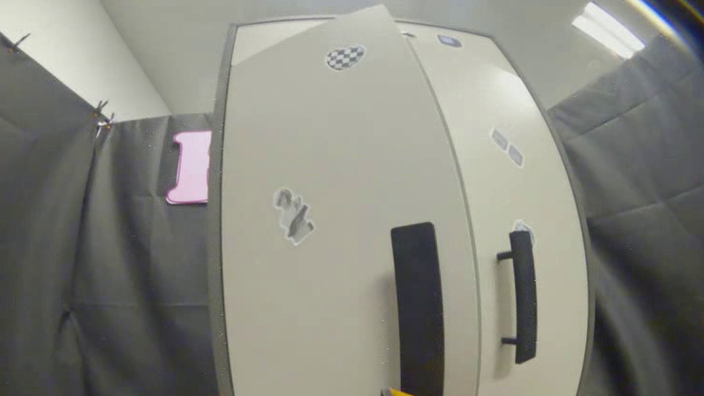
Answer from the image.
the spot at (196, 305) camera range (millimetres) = 785
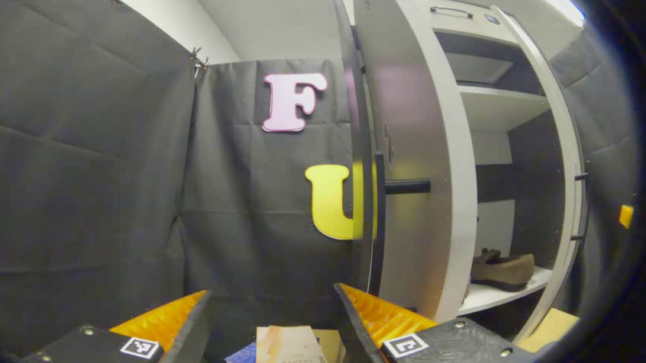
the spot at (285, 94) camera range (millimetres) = 1096
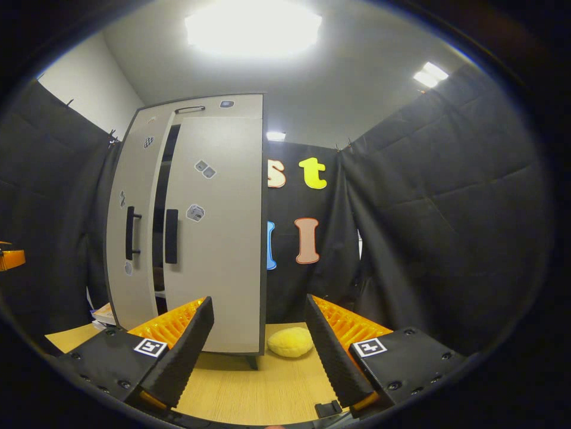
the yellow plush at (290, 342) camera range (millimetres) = 533
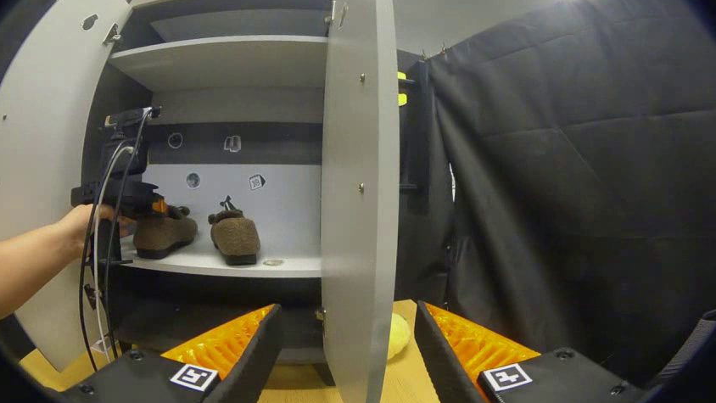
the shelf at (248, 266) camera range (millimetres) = 415
